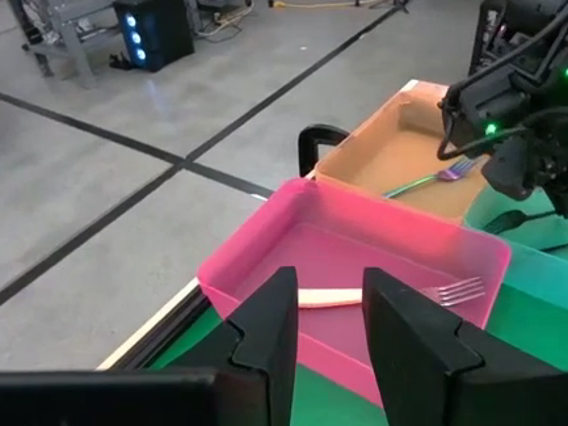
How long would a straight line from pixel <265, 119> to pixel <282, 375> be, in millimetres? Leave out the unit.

2484

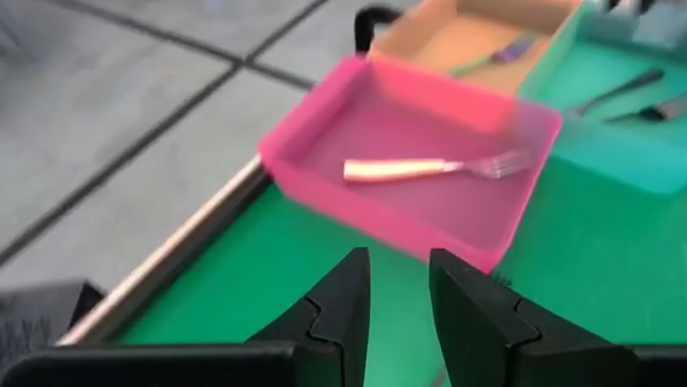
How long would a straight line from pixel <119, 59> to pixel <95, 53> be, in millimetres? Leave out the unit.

203

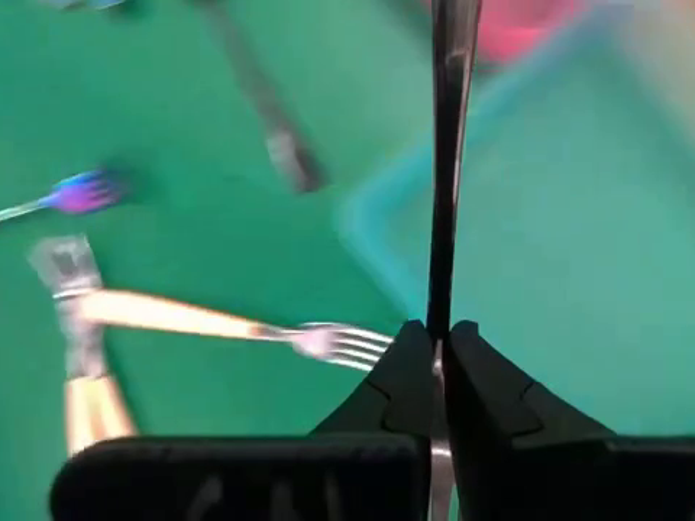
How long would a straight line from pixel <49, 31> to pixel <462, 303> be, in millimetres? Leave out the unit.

324

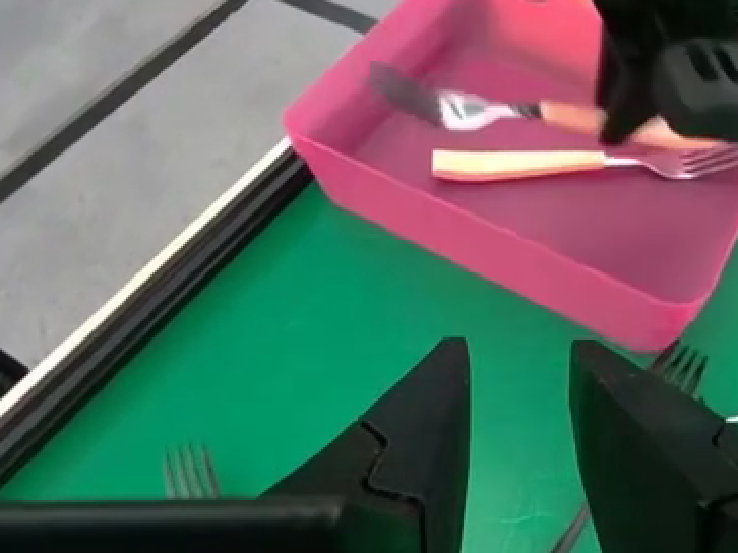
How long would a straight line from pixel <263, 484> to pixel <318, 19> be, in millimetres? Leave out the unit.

1805

